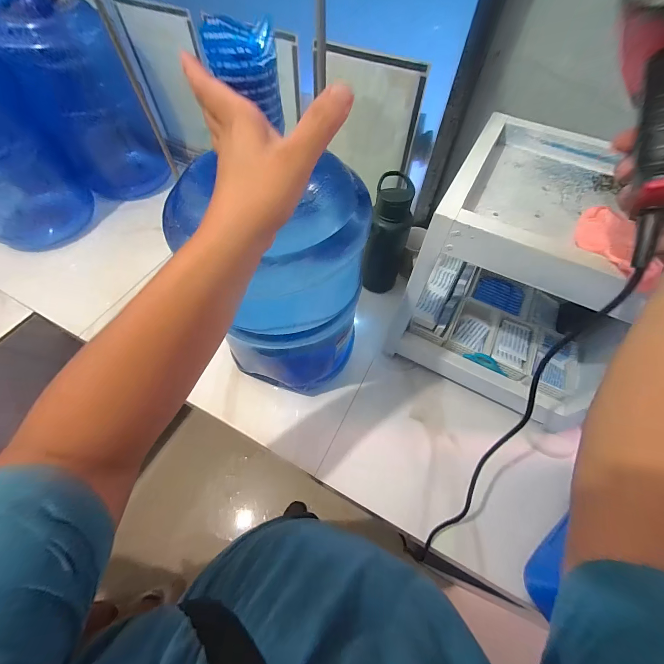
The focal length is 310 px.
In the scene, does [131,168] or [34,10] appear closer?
[34,10]

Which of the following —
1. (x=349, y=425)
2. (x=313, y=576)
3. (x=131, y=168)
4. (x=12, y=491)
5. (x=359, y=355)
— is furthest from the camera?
(x=131, y=168)

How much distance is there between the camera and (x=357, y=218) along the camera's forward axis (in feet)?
1.16

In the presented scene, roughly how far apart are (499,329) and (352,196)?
1.384ft

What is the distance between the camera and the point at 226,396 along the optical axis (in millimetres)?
620

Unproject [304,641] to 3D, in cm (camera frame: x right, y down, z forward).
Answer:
(-2.1, 24.1, 23.8)

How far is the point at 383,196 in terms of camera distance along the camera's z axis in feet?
1.89

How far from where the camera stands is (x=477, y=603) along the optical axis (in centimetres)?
48.7

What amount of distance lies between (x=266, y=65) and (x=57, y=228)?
3.020ft

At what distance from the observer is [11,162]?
714mm

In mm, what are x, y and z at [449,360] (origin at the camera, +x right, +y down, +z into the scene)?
(229, 55, 598)

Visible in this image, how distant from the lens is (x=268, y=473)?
140.5 centimetres

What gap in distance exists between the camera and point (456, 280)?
2.143ft

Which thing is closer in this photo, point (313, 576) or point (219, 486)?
point (313, 576)

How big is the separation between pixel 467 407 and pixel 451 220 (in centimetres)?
39.0

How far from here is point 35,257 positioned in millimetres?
843

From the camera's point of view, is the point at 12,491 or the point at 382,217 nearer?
the point at 12,491

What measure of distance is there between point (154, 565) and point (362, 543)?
1.28m

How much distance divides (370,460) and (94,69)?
106.7 centimetres

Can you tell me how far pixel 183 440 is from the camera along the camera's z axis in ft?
4.54

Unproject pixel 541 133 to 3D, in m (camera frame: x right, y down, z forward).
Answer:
(0.332, -0.314, 0.486)

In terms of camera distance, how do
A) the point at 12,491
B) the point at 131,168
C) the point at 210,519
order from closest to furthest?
1. the point at 12,491
2. the point at 131,168
3. the point at 210,519

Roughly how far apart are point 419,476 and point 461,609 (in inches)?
8.25
